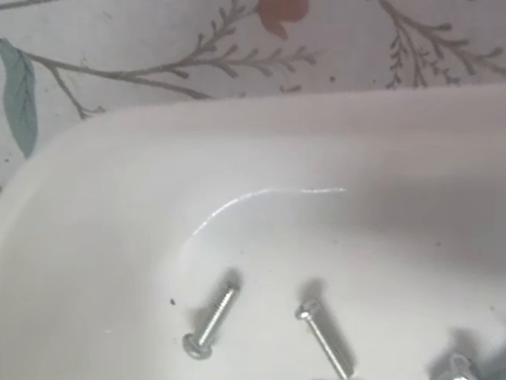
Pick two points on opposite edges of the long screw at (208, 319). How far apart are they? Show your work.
Real span ≈ 2.3 cm
Edge pixels: (192, 356), (224, 284)
Span in pixels = √((224 - 192)² + (356 - 284)²) = 79 px
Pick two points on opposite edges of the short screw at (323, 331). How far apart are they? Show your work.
Real span ≈ 2.4 cm
Edge pixels: (303, 302), (353, 374)
Span in pixels = √((353 - 303)² + (374 - 302)²) = 88 px
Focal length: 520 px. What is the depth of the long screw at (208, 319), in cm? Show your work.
Distance = focal length · real span / span in pixels = 520 · 2.3 / 79 = 15.1 cm
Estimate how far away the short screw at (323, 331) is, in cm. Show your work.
Distance = focal length · real span / span in pixels = 520 · 2.4 / 88 = 14.2 cm
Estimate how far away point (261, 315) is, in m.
0.155
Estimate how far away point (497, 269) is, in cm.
13.1
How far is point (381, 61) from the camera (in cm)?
14.1
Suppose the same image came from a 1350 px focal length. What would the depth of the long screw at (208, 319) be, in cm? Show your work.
Distance = focal length · real span / span in pixels = 1350 · 2.3 / 79 = 39.3 cm
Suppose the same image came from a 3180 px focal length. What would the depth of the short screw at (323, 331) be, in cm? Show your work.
Distance = focal length · real span / span in pixels = 3180 · 2.4 / 88 = 86.7 cm
